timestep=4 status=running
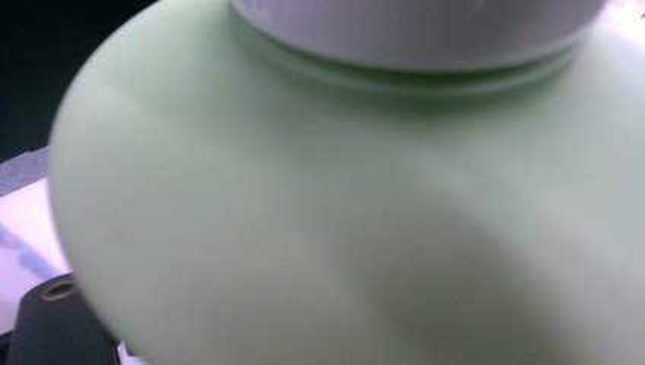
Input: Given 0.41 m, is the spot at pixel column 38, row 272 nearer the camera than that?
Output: Yes.
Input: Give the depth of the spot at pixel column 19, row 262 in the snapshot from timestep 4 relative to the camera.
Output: Approximately 0.307 m.
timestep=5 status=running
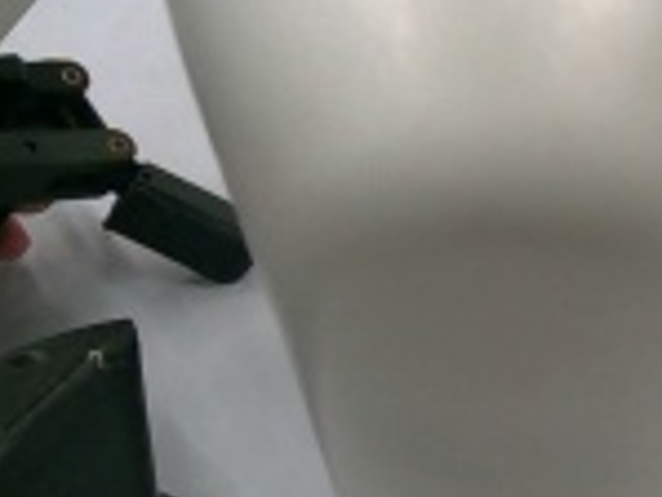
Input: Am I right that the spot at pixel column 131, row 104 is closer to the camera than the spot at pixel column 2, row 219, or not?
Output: No.
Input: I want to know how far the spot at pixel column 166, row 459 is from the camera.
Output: Approximately 0.257 m.
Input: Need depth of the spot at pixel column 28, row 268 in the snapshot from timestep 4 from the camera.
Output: Approximately 0.303 m.
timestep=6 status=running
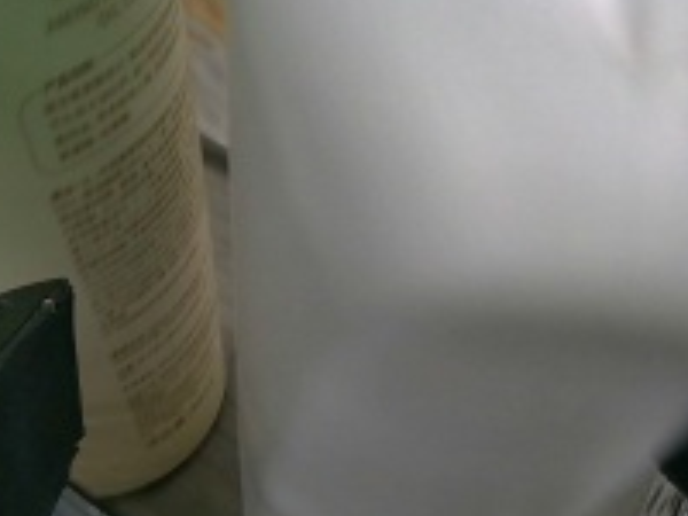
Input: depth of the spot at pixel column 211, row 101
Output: Approximately 0.292 m.
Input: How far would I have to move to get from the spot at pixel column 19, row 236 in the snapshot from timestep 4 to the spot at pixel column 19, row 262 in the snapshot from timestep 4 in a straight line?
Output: Approximately 0.032 m.
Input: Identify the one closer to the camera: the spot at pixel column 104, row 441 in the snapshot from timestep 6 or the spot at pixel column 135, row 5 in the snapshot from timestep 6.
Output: The spot at pixel column 135, row 5 in the snapshot from timestep 6.
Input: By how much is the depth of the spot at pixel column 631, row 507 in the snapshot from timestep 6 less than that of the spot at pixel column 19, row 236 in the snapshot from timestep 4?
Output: 0.098 m.
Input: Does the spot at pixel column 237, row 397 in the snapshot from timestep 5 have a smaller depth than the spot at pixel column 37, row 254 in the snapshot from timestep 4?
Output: Yes.
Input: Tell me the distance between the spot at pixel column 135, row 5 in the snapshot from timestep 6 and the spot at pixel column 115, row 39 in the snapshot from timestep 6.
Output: Approximately 0.006 m.
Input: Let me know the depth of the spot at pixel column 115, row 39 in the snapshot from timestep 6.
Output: Approximately 0.107 m.
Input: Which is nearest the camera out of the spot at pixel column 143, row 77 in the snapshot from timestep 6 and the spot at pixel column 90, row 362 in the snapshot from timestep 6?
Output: The spot at pixel column 143, row 77 in the snapshot from timestep 6.
